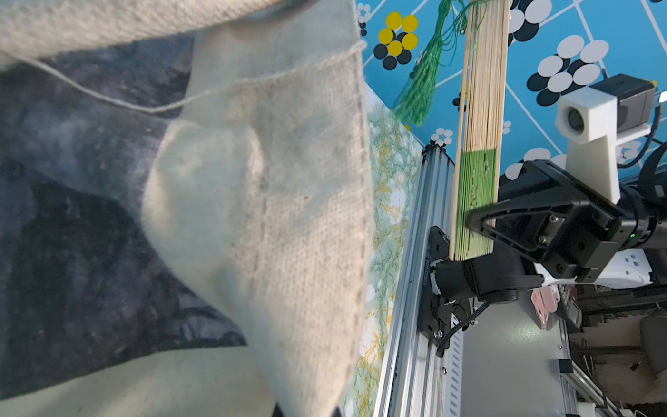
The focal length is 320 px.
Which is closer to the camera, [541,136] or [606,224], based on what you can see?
[606,224]

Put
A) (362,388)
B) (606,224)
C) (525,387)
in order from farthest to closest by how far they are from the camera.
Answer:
(525,387) > (362,388) > (606,224)

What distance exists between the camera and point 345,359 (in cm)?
8.2

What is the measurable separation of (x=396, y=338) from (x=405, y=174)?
0.959 ft

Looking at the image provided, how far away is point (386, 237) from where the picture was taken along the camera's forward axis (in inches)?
20.91

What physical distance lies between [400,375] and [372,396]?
2.61 inches

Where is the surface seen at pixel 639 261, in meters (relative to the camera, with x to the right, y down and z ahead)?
(0.286, 0.048, 0.337)

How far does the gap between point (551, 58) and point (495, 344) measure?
1.602ft

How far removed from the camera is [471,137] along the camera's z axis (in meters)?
0.266

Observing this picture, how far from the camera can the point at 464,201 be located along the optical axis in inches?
11.60

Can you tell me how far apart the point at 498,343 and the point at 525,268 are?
27.1cm

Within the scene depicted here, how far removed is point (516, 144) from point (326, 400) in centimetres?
76.2

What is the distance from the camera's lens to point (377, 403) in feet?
1.331

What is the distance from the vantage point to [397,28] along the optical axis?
0.611 metres

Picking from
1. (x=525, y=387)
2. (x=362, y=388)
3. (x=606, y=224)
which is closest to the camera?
(x=606, y=224)

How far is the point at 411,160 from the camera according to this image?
2.204 feet

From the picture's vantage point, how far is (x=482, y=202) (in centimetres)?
29.1

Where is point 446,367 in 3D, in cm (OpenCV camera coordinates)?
(17.4, 23.4, 52.1)

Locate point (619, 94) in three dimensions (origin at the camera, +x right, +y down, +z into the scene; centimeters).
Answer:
(19.8, -7.4, 25.0)

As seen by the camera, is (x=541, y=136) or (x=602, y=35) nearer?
(x=602, y=35)

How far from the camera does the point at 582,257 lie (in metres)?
0.287

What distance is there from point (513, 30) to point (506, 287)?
0.394m

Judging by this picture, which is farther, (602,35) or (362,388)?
(602,35)
